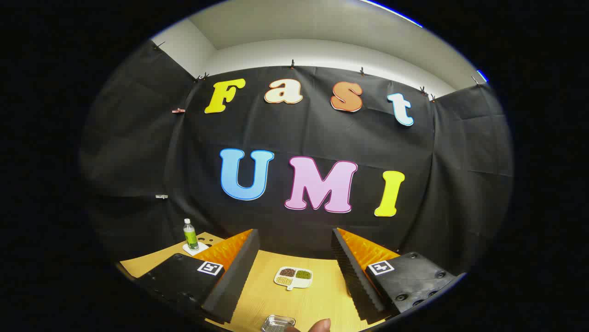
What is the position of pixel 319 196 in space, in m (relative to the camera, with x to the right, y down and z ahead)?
(0.108, 0.146, 0.771)

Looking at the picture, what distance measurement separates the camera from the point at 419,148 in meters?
0.73

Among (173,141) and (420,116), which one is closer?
(420,116)

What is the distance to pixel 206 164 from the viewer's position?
2.686ft

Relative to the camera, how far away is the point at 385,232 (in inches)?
29.23

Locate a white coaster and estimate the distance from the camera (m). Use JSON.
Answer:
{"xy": [195, 249], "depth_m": 0.542}

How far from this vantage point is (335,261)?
636 mm

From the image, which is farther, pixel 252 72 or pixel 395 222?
pixel 252 72

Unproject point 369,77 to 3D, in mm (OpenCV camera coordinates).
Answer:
(489, -750, 754)

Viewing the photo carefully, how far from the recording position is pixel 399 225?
736 millimetres

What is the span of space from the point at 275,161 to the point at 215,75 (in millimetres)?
1010

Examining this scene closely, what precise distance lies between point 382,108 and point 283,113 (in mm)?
604

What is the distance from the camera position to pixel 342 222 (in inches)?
30.02

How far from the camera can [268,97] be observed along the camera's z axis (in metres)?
0.80

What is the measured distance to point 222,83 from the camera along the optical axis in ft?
2.72

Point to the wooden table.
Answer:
(317, 299)

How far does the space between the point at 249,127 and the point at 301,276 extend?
0.92 m

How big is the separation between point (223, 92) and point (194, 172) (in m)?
0.66
